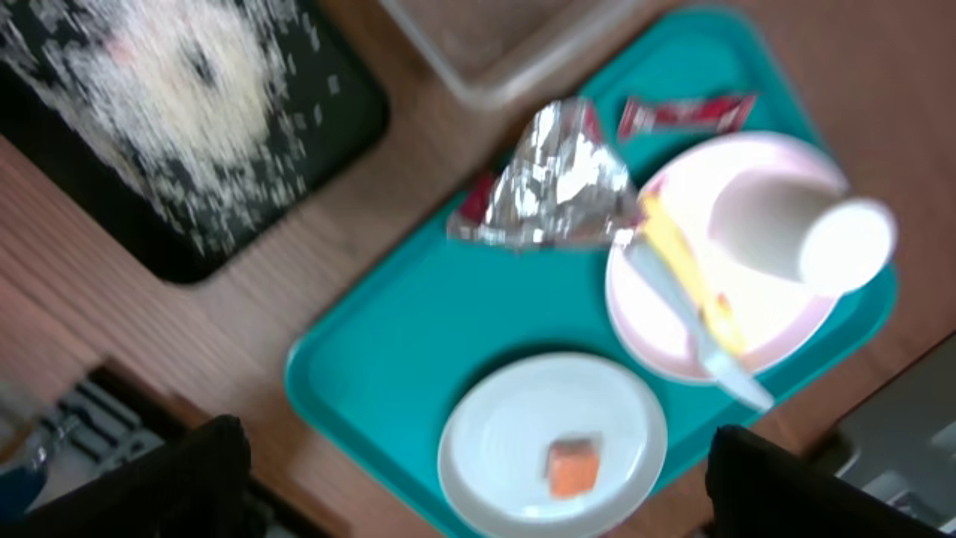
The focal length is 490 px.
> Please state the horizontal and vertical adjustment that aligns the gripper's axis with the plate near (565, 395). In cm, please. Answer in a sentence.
The sideways and vertical offset from the gripper's axis to the plate near (565, 395) is 6.9 cm right and 18.9 cm down.
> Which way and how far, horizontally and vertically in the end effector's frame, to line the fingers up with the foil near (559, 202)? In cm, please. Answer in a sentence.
The sideways and vertical offset from the gripper's axis to the foil near (559, 202) is 5.2 cm right and 2.7 cm down.
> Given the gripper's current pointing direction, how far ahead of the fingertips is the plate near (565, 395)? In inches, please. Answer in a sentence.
The forward offset of the plate near (565, 395) from the gripper's fingertips along the gripper's pointing direction is 9.3 in.
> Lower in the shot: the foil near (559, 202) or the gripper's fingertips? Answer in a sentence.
The gripper's fingertips are lower in the shot.
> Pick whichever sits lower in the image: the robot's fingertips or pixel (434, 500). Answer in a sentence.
Pixel (434, 500) is lower in the image.
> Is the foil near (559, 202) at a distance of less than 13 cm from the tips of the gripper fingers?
No.
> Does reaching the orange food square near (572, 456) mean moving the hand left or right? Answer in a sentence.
To grasp the orange food square near (572, 456), the jaws have to slide right.
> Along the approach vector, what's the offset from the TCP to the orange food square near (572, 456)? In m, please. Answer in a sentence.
The remaining forward travel before the fingers are even with the orange food square near (572, 456) is 0.211 m.
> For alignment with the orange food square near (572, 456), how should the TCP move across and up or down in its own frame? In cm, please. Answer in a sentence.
The alignment correction needed for the orange food square near (572, 456) in the gripper's own frame is 7.5 cm right and 23.1 cm down.
